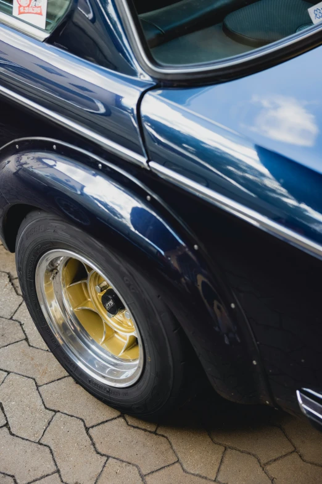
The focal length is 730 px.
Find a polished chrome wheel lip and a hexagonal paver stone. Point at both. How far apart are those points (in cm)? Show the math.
Polished chrome wheel lip: at (77, 333), depth ≈ 178.9 cm
Hexagonal paver stone: at (132, 445), depth ≈ 169.6 cm
Difference in the image plane ≈ 28.5 cm
Depth difference = 178.9 - 169.6 = 9.3 cm
Straight-line distance = sqrt(difference in the image plane^2 + depth difference^2) = sqrt(28.5^2 + 9.3^2) = 30.0 cm
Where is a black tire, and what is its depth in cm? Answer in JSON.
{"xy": [144, 309], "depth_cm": 147.0}
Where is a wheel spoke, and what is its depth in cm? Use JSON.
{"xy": [92, 324], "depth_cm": 180.4}
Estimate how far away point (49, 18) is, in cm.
146.3
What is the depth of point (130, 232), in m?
1.40
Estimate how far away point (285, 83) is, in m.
1.33
